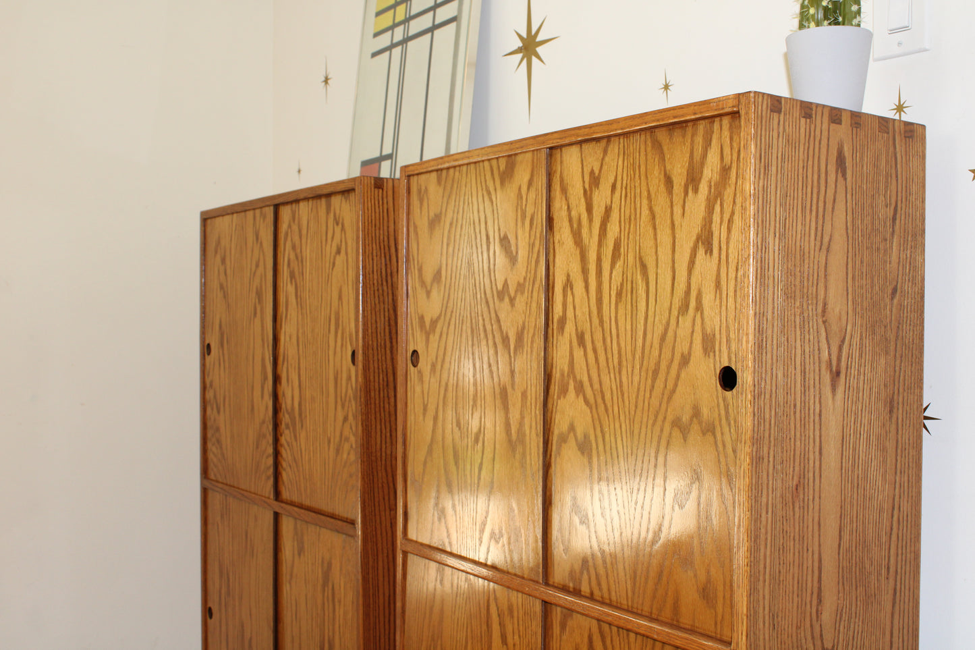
Judging by eye, the horizontal wood rail at <284, 507> is 2.10 meters from the camera.
Given pixel <181, 385> and the white planter at <830, 65>, the farther one from the lens is pixel <181, 385>.
The horizontal wood rail at <284, 507> and the white planter at <830, 65> are 1.22 meters apart.
The scene depth at pixel <671, 2> is 1.87 meters.
Along the camera's viewing axis, pixel <968, 542> is 1.51 meters out.
